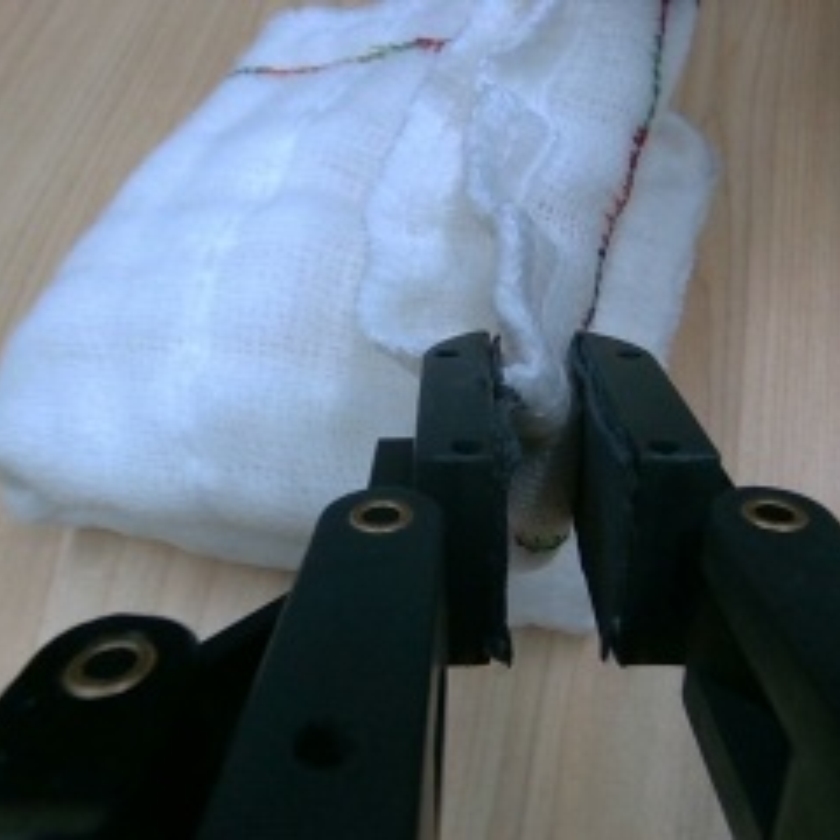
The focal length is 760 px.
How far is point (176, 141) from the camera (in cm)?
16.2
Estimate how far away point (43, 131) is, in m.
0.223
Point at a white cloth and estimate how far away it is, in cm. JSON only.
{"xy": [432, 180], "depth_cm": 10.9}
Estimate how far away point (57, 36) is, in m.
0.243
